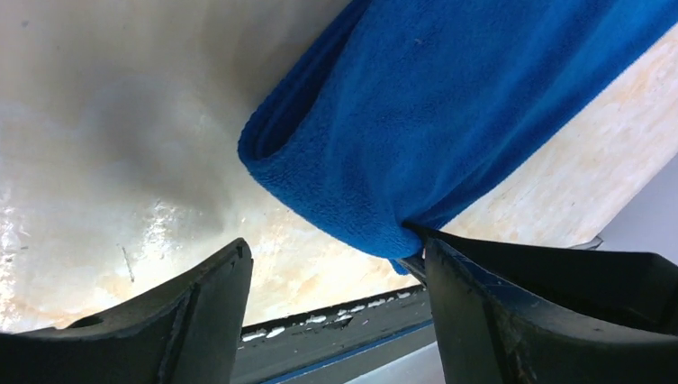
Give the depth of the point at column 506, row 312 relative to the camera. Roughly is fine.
8 centimetres, roughly.
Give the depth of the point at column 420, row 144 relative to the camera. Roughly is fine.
17 centimetres, roughly.
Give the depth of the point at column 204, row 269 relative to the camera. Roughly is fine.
11 centimetres, roughly.
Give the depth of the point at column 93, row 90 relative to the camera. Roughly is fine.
10 centimetres, roughly.
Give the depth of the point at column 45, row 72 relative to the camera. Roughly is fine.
9 centimetres, roughly.
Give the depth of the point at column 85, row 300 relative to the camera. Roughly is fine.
14 centimetres, roughly.
